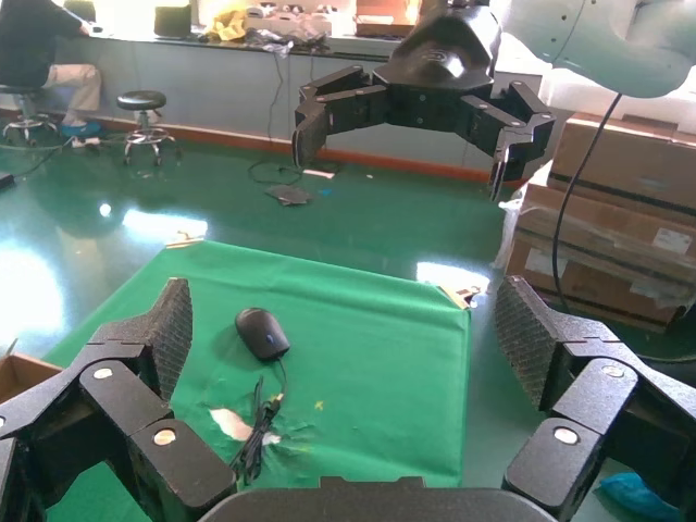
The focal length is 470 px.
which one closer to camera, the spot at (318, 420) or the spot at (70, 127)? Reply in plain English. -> Out of the spot at (318, 420) and the spot at (70, 127), closest to the camera is the spot at (318, 420).
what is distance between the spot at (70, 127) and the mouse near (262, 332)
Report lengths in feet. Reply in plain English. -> The distance separating the spot at (70, 127) and the mouse near (262, 332) is roughly 12.7 feet.
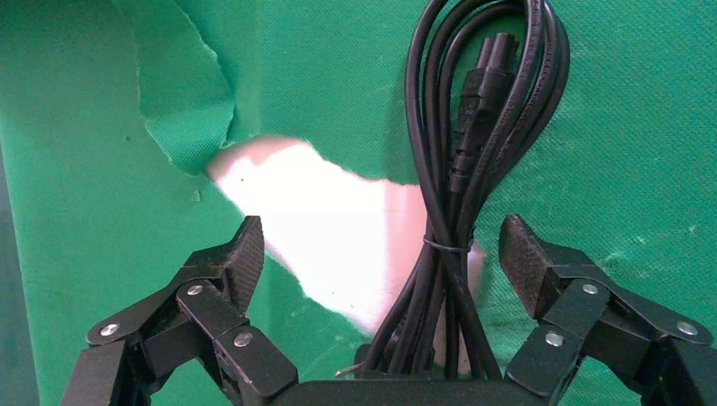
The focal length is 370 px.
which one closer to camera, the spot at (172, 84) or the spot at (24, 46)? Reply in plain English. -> Out of the spot at (172, 84) and the spot at (24, 46), closest to the camera is the spot at (172, 84).
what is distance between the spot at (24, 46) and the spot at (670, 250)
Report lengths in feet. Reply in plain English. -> The distance separating the spot at (24, 46) and the spot at (670, 250) is roughly 1.3 feet.
